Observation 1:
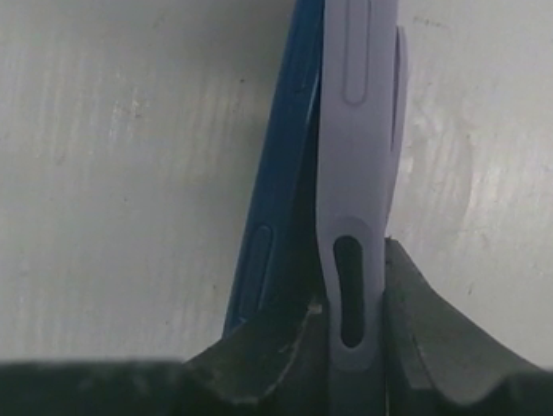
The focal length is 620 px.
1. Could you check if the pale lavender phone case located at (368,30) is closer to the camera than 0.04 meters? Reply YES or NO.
NO
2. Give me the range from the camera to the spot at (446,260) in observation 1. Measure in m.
0.181 meters
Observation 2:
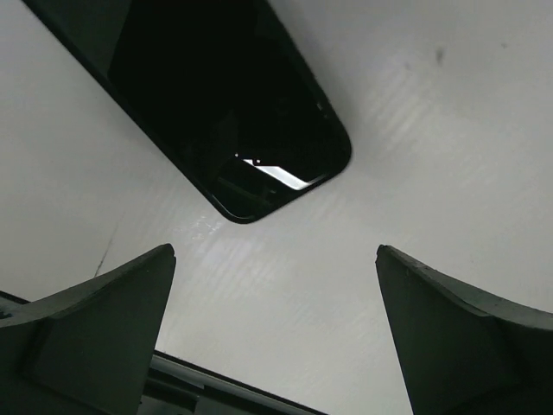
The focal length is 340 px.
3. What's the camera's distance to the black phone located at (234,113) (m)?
0.152 meters
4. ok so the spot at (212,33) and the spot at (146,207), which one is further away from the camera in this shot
the spot at (146,207)
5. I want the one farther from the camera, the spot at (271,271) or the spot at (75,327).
the spot at (271,271)
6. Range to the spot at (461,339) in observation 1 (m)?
0.086 meters
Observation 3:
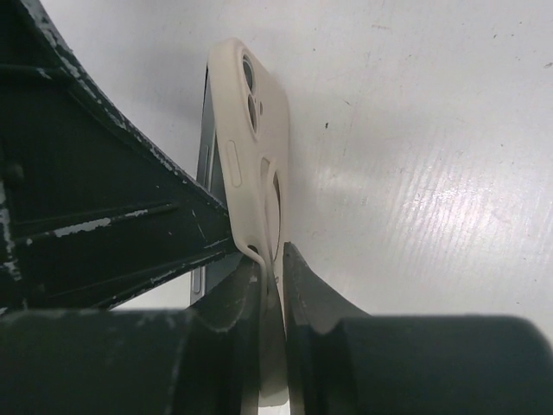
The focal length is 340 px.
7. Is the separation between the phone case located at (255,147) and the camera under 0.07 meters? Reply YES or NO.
NO
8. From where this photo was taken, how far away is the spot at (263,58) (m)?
0.205 meters
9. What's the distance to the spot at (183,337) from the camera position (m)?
0.035 meters
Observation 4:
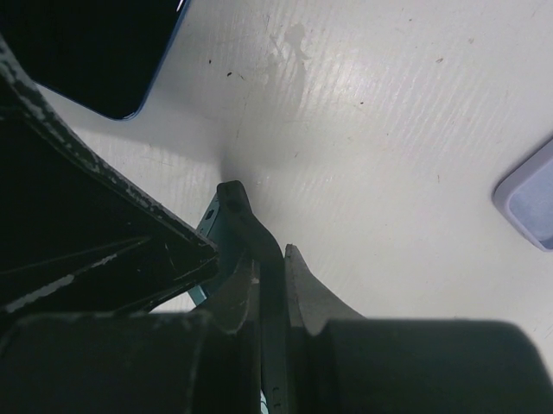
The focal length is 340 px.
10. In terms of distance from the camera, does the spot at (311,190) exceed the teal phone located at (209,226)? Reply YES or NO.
YES
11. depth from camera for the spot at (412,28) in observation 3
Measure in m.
0.184 meters
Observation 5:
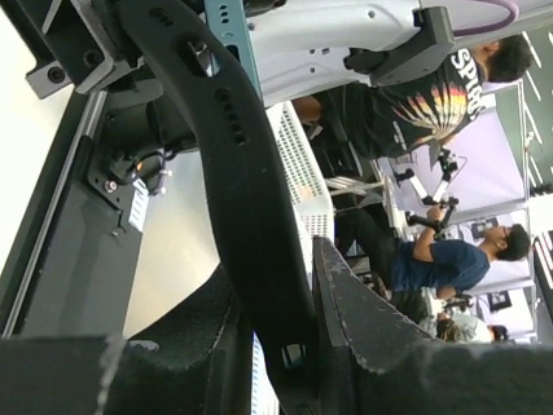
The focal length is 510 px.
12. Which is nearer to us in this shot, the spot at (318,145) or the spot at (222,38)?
the spot at (222,38)
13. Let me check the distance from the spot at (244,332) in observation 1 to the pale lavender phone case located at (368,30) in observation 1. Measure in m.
0.052 meters
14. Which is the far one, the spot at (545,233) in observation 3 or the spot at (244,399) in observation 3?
the spot at (545,233) in observation 3
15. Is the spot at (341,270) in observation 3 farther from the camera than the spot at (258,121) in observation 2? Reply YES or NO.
YES
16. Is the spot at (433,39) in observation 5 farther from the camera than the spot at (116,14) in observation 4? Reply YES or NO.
YES
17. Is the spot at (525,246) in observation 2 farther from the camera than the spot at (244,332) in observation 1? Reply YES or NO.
YES
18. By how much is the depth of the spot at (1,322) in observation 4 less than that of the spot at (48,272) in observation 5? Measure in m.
0.430 meters
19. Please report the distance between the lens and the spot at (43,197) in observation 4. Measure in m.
0.072 meters
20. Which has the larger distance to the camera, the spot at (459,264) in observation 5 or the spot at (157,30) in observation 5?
the spot at (459,264) in observation 5
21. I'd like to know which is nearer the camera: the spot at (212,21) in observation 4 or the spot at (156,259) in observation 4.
the spot at (156,259) in observation 4
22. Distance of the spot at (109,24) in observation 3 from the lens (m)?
0.226 meters
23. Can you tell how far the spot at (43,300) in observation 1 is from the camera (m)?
0.185 meters
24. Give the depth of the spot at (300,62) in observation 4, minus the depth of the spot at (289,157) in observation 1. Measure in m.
0.039 meters
